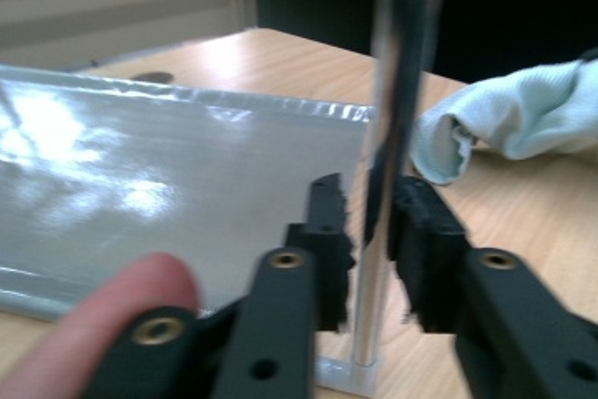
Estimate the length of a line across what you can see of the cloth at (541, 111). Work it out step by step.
True size ≈ 6.5 cm
Opposite edges: (532, 69), (550, 150)
Size in pixels = √((550 − 532)² + (150 − 69)²) = 83 px
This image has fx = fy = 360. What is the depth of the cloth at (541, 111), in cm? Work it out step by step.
Depth = focal length × true size / size in pixels = 360 × 6.5 / 83 = 28.2 cm
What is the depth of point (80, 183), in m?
0.258
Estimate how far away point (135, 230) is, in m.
0.224
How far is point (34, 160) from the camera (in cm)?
28.0
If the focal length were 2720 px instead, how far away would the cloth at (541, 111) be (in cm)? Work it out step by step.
Depth = focal length × true size / size in pixels = 2720 × 6.5 / 83 = 213.0 cm
